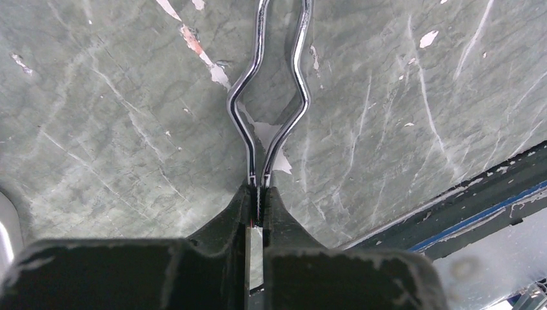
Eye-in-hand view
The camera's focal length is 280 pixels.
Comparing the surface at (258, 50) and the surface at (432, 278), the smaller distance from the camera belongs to the surface at (432, 278).
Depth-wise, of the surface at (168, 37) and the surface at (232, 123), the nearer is the surface at (168, 37).
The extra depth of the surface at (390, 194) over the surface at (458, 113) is 1.4 inches.
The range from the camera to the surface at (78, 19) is 3.3 inches.
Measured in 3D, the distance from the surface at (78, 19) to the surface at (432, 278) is 4.3 inches.
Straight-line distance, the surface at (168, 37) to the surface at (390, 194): 6.5 inches.
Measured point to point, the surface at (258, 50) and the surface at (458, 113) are 4.9 inches apart.
